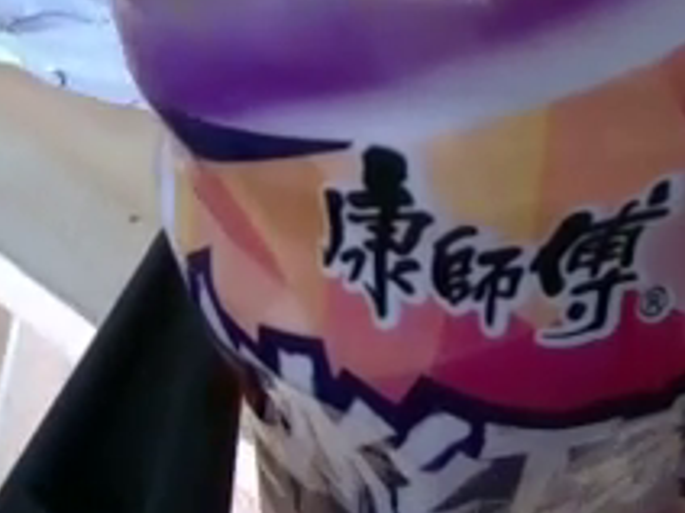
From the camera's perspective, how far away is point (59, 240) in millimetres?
378

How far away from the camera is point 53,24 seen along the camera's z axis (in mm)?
479

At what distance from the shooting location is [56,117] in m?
0.433

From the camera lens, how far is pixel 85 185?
0.407 meters

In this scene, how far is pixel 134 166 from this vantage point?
42.6cm

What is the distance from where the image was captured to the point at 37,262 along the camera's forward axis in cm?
36.5
